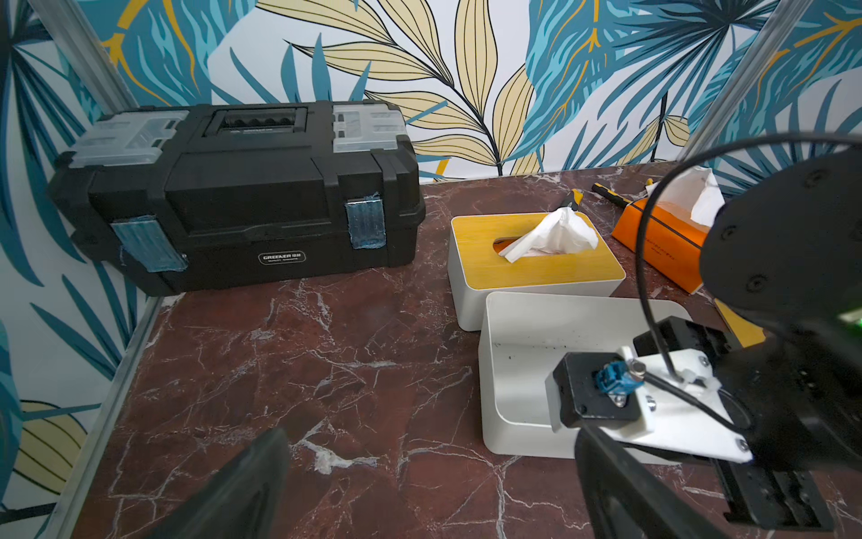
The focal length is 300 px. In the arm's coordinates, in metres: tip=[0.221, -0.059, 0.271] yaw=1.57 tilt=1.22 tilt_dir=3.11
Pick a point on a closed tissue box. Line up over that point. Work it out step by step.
Closed tissue box: pixel (536, 262)
Where the gripper would land: (405, 527)
Error right in the image ≈ 0.151 m
Error up in the image ≈ 0.244 m
Image right, in the arm's axes = (cos(yaw), sin(yaw)) = (cos(1.57), sin(1.57)) = (0.001, 1.000)
Image up, in the arm's axes = (-sin(yaw), cos(yaw)) = (-1.000, 0.001)
Move = error right · image right + error up · image up = 0.151 · (0.001, 1.000) + 0.244 · (-1.000, 0.001) = (-0.244, 0.151) m
Goal = tip + move = (0.221, -0.059) + (-0.244, 0.151) = (-0.023, 0.092) m
Distance to move = √((-0.244)² + 0.151²) = 0.287 m
Already lined up (within 0.02 m)? 0.287 ≥ 0.02, so no
